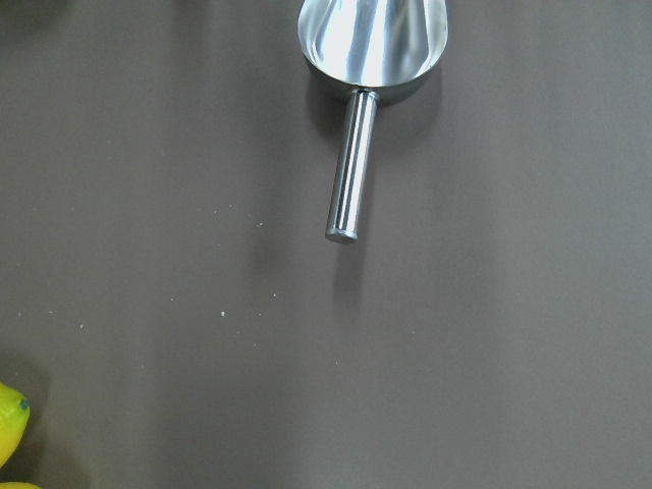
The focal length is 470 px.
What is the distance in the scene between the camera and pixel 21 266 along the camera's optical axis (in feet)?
1.078

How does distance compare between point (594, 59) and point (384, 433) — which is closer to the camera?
point (384, 433)

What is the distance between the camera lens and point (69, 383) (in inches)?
12.43

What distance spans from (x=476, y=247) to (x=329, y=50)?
0.532ft

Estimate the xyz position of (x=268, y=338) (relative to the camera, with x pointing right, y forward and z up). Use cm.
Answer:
(-3.9, 31.5, -6.4)

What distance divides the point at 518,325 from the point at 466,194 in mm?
94

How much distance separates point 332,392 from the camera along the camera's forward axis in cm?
30.8

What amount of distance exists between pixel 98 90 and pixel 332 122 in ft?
0.571

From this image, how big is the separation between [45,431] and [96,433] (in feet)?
0.115

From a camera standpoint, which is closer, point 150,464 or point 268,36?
point 150,464

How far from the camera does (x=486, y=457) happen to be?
0.978ft

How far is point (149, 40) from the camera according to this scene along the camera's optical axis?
0.349 metres

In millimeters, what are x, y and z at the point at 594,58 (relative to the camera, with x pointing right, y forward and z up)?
(189, 332, 131)

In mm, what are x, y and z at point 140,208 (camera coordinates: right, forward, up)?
(-131, 331, 24)

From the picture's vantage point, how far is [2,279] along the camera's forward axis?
0.328 metres

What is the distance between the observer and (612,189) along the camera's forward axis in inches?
12.54

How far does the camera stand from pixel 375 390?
0.307 m

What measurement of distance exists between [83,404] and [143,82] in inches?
9.05

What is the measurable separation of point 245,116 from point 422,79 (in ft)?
0.415

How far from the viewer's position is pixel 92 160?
33.8 centimetres
